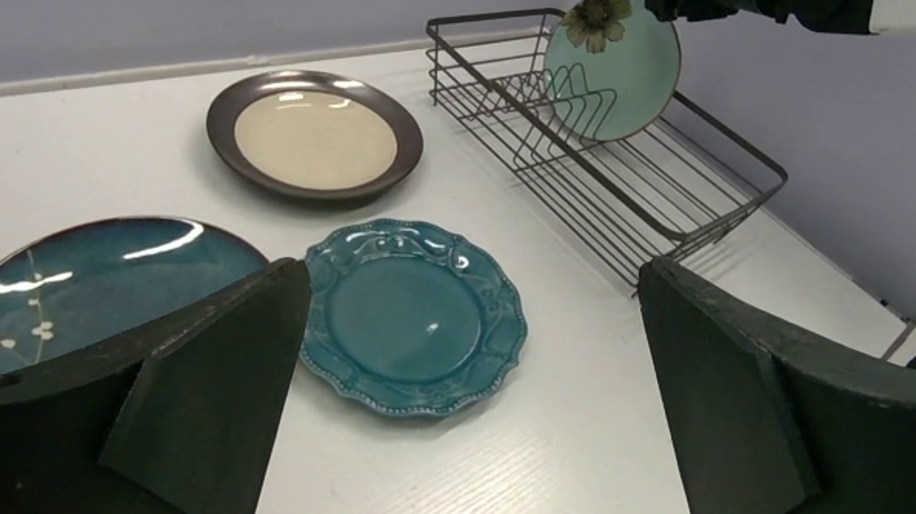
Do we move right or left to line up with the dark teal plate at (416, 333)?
For the dark teal plate at (416, 333), it's left.

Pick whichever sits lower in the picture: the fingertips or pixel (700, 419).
Pixel (700, 419) is lower in the picture.

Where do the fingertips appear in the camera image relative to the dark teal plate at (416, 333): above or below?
In the camera image, the fingertips are above the dark teal plate at (416, 333).

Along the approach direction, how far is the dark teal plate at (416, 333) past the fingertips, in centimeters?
Around 14.9 cm forward.

